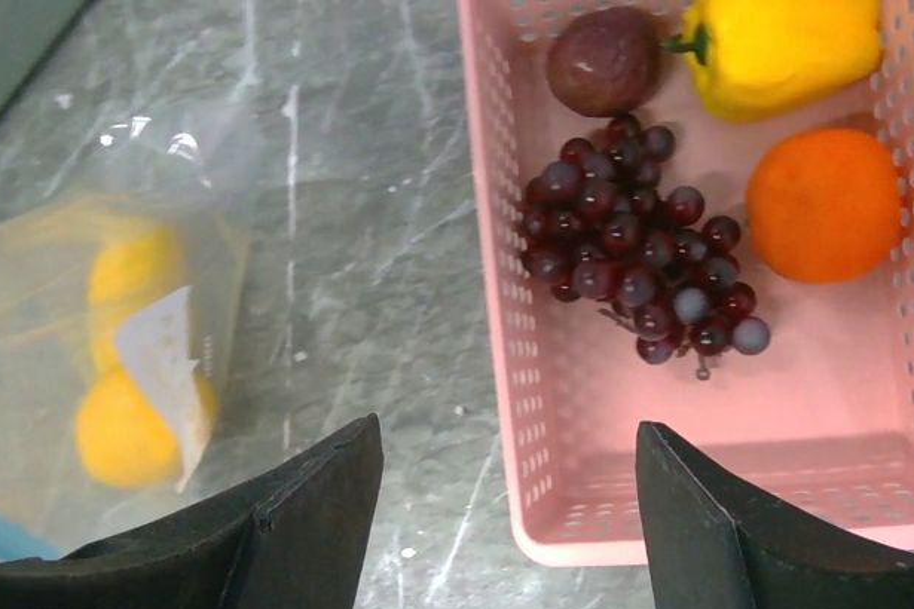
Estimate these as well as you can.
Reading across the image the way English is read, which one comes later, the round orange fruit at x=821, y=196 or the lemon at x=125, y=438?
The round orange fruit

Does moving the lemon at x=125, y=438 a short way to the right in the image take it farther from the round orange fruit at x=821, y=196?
No

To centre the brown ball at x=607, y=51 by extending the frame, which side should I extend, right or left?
Right

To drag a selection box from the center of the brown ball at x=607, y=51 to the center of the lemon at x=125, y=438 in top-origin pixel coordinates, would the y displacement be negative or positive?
Positive

